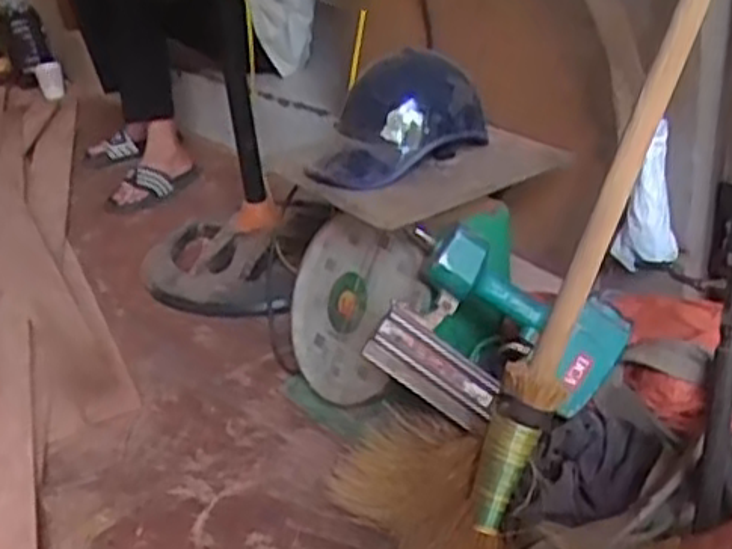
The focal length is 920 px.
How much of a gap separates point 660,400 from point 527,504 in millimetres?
261

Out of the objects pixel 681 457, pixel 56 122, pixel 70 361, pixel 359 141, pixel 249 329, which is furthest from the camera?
pixel 56 122

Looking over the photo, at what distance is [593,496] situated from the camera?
44.03 inches

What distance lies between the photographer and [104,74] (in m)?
2.244

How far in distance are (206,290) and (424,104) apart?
2.028 ft

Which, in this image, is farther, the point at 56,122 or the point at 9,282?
the point at 56,122

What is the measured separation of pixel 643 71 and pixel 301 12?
1.148 metres

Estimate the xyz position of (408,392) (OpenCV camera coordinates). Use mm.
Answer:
(55, 153, 1193)

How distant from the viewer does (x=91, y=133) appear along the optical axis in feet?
7.951

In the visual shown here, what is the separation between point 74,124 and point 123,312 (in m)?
1.082

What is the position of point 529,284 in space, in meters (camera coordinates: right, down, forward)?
(0.251, 0.015, 1.420)

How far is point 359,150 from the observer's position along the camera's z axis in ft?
3.960

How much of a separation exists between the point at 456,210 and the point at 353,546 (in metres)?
0.464

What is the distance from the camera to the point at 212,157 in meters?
2.132

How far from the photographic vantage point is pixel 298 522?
115.4 centimetres

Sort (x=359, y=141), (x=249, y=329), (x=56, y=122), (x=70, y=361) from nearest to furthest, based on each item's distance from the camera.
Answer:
1. (x=359, y=141)
2. (x=70, y=361)
3. (x=249, y=329)
4. (x=56, y=122)

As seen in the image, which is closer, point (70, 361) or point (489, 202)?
point (489, 202)

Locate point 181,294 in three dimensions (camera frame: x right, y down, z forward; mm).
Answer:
(-333, 37, 1676)

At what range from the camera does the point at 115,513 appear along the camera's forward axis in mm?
1217

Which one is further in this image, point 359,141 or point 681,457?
point 359,141

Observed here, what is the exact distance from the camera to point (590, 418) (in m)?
1.167

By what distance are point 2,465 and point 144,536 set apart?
0.775 feet

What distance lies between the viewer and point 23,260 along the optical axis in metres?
1.767
